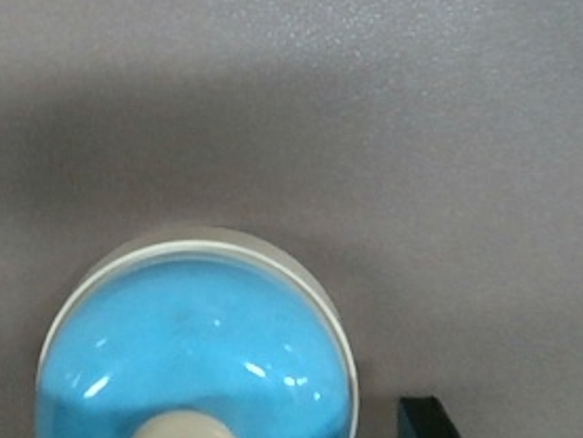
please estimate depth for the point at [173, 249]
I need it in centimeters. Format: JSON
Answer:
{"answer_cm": 15.6}
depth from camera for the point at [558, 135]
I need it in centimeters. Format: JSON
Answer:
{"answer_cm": 16.9}
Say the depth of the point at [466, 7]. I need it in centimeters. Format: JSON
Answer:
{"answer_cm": 16.4}
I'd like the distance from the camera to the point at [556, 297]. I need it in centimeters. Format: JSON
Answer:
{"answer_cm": 17.5}
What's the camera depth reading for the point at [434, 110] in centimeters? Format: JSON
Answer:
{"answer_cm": 16.7}
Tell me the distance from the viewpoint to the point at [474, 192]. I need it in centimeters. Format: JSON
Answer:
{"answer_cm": 17.0}
